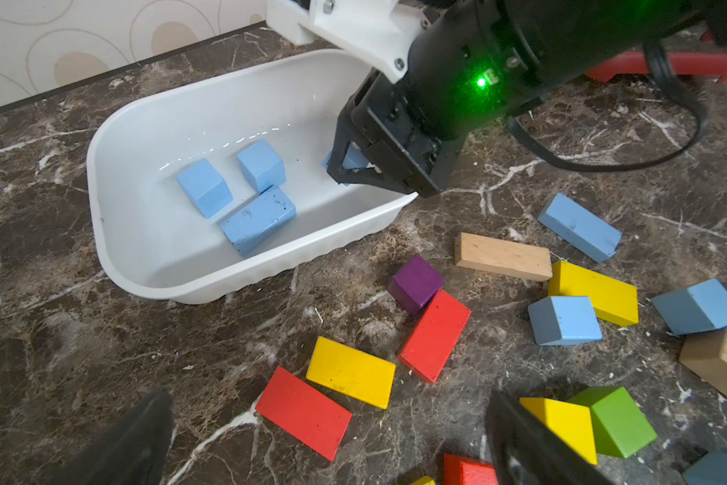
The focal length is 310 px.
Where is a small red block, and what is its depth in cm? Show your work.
Position in the image: (306, 414)
Edges: (266, 387), (342, 437)
Apparent size = sqrt((342 - 266)^2 + (437 - 387)^2) = 91 px
Real size ≈ 5.9 cm
Distance = focal length * real size / apparent size = 310 * 5.9 / 91 = 20.1 cm
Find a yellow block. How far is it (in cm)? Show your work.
Position in the image: (344, 369)
Edges: (312, 357), (391, 387)
Apparent size = sqrt((391 - 312)^2 + (387 - 357)^2) = 85 px
Real size ≈ 5.8 cm
Distance = focal length * real size / apparent size = 310 * 5.8 / 85 = 21.2 cm
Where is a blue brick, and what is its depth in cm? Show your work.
Position in the image: (593, 236)
Edges: (570, 243), (591, 212)
Apparent size = sqrt((591 - 570)^2 + (243 - 212)^2) = 37 px
Real size ≈ 3.2 cm
Distance = focal length * real size / apparent size = 310 * 3.2 / 37 = 26.8 cm
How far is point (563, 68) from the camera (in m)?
0.124
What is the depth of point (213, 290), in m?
0.225
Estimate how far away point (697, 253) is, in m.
0.287
